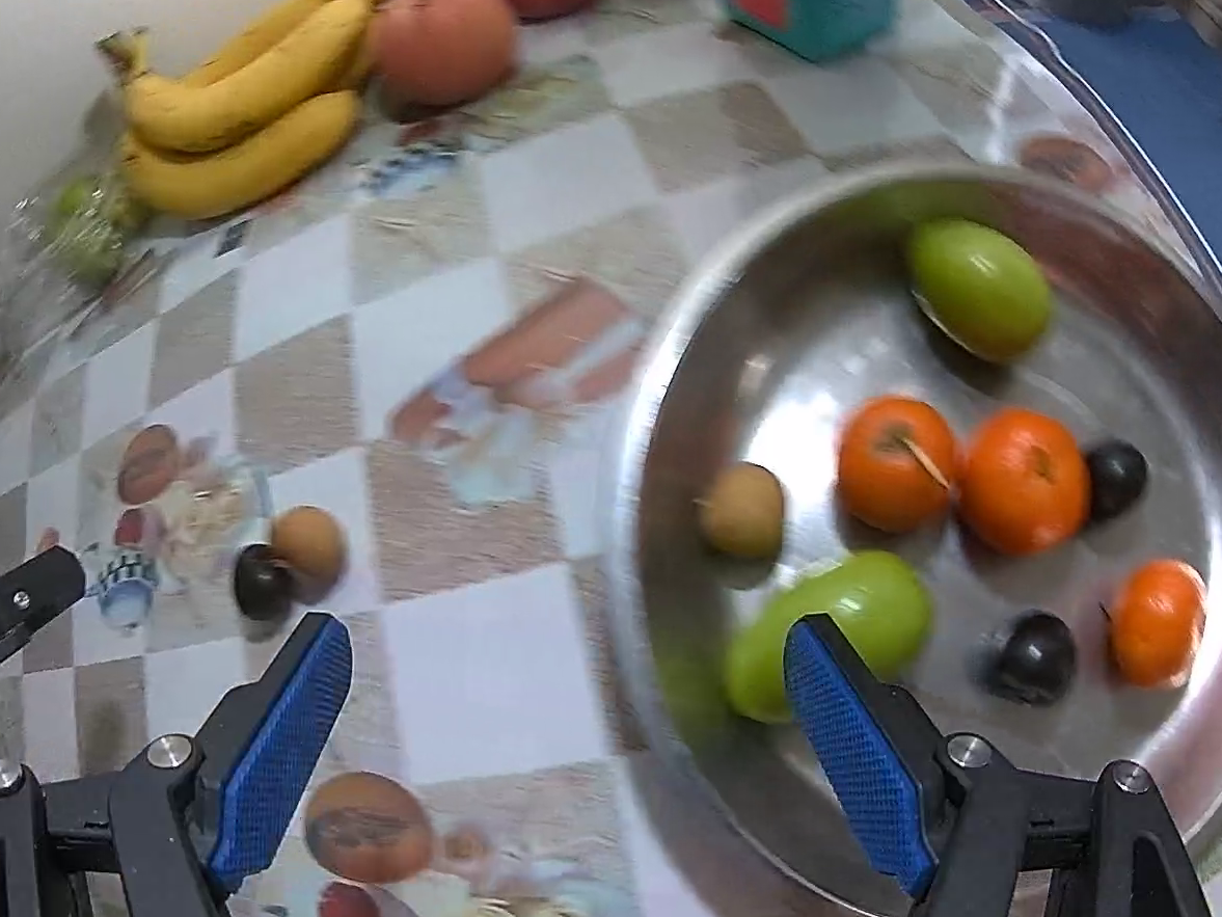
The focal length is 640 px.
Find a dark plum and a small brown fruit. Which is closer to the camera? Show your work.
Dark plum: pixel (264, 582), depth ≈ 20.1 cm
Small brown fruit: pixel (743, 509), depth ≈ 16.3 cm
Depths: 16.3 < 20.1
Closer: small brown fruit
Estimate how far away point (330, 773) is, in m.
0.19
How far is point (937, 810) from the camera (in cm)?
6.2
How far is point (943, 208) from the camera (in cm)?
17.3
